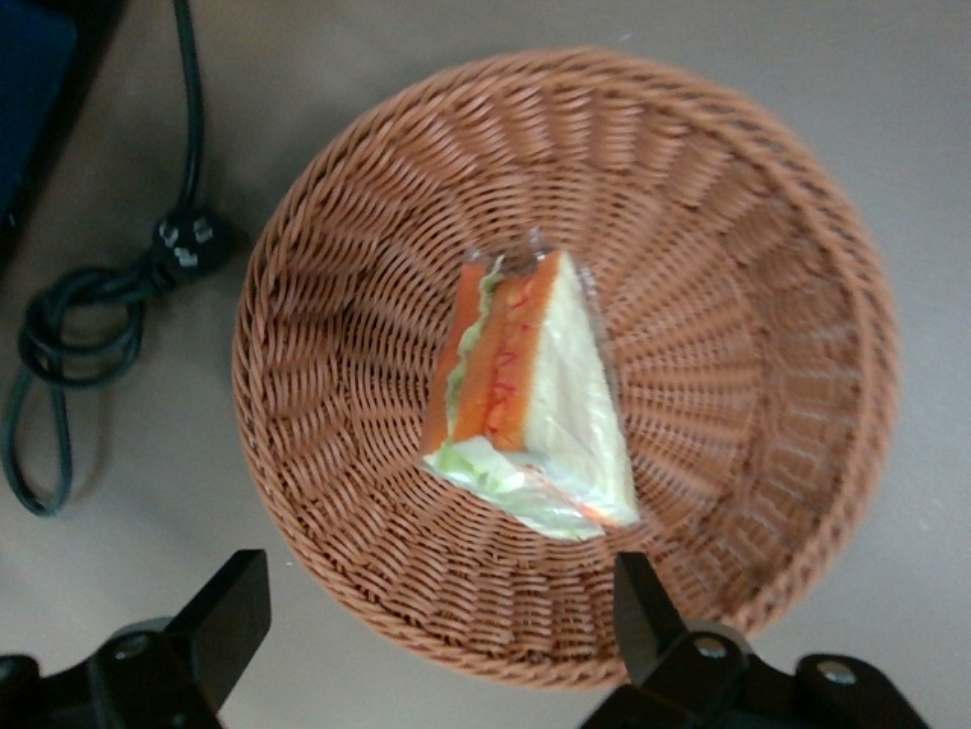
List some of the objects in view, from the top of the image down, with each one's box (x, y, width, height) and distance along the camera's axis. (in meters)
black power cable: [0, 0, 232, 516]; 0.295 m
brown wicker basket: [234, 49, 663, 639]; 0.283 m
wrapped sandwich: [420, 251, 219, 288]; 0.193 m

